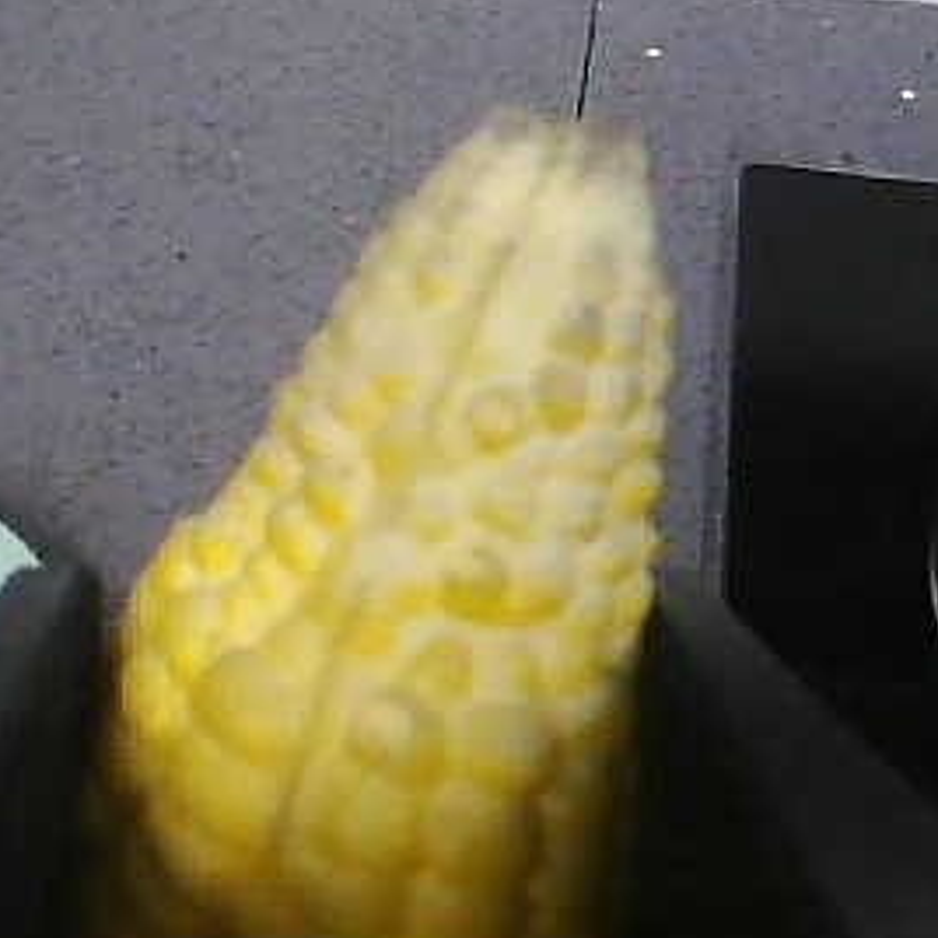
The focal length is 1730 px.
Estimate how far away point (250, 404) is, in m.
0.57
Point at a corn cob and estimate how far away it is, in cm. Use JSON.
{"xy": [355, 810], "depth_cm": 9.8}
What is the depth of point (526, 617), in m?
0.10
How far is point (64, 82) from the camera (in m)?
0.67
